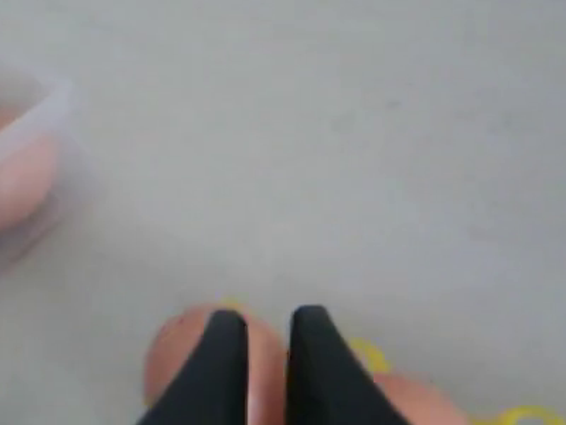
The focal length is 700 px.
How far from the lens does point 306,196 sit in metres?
0.30

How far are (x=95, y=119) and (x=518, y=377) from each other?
0.24 metres

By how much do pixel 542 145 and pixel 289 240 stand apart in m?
0.12

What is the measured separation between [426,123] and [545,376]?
0.432 feet

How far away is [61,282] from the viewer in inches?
11.36

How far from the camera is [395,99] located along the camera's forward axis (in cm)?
34.0

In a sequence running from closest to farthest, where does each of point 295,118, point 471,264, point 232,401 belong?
point 232,401 < point 471,264 < point 295,118

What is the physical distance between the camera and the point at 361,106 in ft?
1.11

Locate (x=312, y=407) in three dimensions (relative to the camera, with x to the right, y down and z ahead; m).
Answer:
(0.003, 0.024, 0.087)

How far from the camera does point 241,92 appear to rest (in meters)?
0.36

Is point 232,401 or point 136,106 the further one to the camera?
point 136,106

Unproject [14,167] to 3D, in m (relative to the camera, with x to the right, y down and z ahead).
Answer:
(-0.102, -0.017, 0.264)

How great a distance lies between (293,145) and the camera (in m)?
0.33

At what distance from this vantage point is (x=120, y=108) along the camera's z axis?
363mm

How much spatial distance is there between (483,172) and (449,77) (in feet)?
0.22

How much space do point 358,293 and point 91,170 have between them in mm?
146

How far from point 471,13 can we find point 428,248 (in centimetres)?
16.8

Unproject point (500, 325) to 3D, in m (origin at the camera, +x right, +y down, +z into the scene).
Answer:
(0.076, 0.039, 0.250)

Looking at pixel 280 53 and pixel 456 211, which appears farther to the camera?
pixel 280 53

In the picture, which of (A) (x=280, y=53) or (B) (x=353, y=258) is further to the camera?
(A) (x=280, y=53)

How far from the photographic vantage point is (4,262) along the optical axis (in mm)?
298

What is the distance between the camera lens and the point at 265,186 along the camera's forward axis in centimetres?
31.1

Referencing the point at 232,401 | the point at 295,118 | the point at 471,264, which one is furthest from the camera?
the point at 295,118
